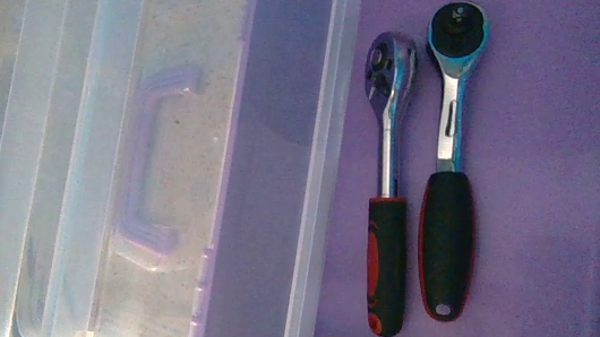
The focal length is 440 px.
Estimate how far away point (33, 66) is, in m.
0.209
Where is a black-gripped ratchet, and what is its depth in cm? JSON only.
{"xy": [446, 244], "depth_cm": 19.7}
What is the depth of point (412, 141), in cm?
22.7
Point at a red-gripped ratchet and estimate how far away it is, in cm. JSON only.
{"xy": [387, 261], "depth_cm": 20.9}
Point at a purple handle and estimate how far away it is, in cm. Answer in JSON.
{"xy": [136, 163], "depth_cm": 33.4}
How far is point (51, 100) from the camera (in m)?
0.217
